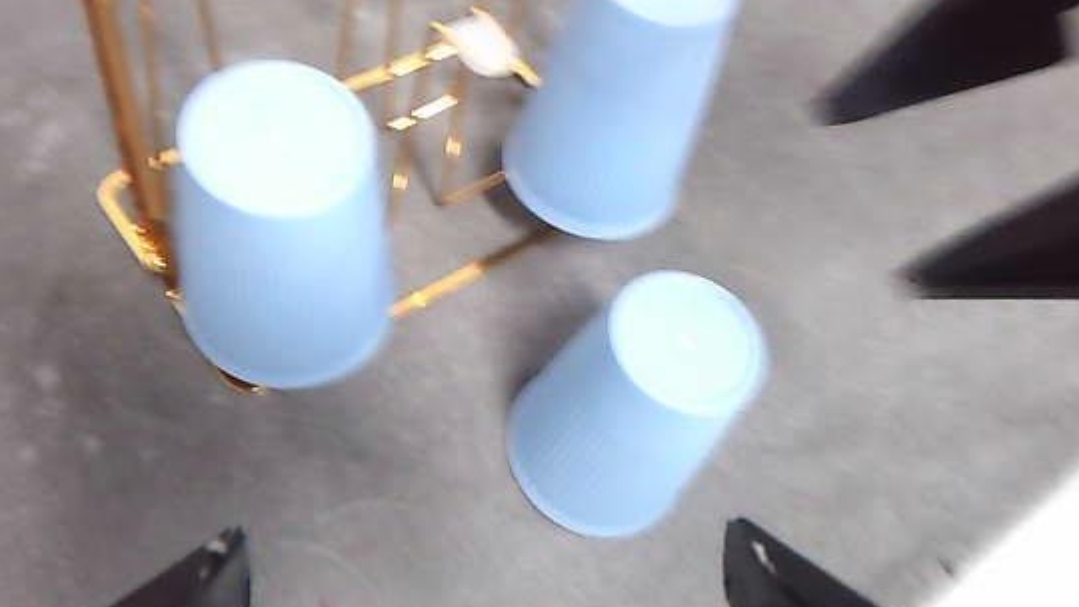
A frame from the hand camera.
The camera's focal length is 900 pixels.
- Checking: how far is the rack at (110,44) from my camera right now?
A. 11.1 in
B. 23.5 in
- A.
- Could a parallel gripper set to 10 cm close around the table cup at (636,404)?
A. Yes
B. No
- A.
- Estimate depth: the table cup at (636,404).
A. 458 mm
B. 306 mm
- B.
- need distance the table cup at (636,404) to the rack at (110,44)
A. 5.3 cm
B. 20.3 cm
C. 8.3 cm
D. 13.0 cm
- B.
